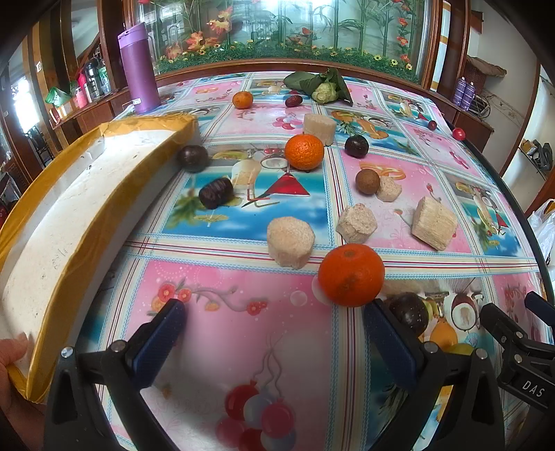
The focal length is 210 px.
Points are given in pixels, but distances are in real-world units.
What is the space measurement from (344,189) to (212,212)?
108 millimetres

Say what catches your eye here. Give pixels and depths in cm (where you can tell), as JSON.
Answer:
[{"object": "purple bottle", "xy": [138, 69]}, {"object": "white foam box", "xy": [69, 215]}, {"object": "fruit-print tablecloth", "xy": [242, 312], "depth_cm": 11.1}, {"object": "dark round fruit", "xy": [409, 312], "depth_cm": 9.0}, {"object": "leafy vegetable", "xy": [322, 86], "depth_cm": 28.0}, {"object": "brown fruit", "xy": [367, 180], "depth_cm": 15.2}]

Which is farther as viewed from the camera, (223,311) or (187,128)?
(187,128)

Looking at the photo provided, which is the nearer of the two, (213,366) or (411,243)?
(213,366)

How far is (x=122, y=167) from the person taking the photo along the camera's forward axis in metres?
0.199

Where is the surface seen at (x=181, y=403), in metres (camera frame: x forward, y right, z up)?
(0.078, -0.048, -0.085)

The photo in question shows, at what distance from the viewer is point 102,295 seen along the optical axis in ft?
0.363

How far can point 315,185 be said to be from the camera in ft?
0.564

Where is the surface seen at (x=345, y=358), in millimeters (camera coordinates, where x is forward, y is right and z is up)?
(95, 37, -63)

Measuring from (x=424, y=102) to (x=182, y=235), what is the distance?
578 mm

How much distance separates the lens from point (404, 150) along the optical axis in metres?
0.222

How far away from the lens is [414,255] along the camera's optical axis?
0.132 metres

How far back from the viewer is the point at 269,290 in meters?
0.119

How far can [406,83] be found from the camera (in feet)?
2.632

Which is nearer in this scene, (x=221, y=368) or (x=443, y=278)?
(x=221, y=368)

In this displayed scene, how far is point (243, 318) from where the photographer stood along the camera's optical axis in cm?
10.9

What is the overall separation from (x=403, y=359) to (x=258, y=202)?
0.139 meters

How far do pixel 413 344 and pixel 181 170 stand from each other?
22.2cm
